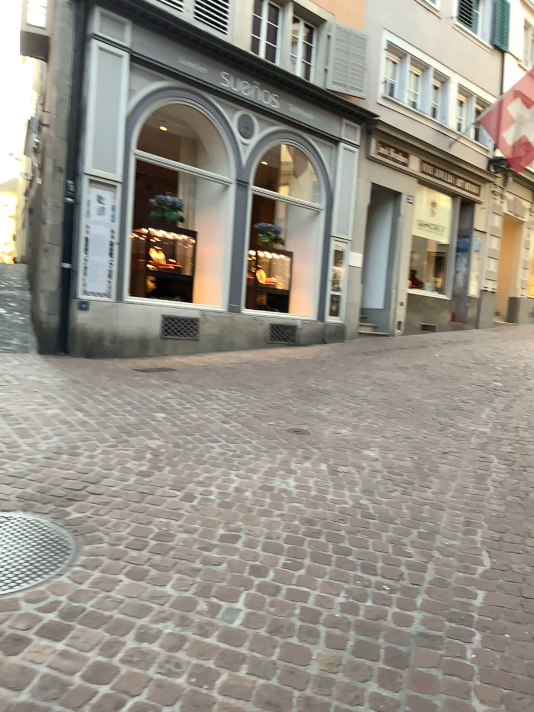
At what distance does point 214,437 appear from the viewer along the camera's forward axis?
13.7 feet

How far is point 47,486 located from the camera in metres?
3.06

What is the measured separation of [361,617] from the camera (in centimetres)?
223

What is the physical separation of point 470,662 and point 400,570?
60 centimetres

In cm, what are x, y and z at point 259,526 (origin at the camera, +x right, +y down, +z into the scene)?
(-4, 86, 289)

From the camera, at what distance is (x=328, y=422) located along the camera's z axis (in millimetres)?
4848

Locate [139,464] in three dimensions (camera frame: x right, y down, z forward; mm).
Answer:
(-744, 682, 3498)

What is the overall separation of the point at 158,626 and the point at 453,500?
2.01 m

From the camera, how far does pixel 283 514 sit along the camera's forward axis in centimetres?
304

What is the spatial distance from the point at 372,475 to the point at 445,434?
1362 mm

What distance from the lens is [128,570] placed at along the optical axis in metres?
2.38

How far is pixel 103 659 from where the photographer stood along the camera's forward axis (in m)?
1.86

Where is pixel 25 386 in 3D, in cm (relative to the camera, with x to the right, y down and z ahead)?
(-199, 32, 493)

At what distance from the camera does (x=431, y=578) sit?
8.39ft

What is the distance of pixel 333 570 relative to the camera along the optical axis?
2.56m

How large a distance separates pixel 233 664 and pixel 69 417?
2716 millimetres

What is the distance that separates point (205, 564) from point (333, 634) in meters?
0.63
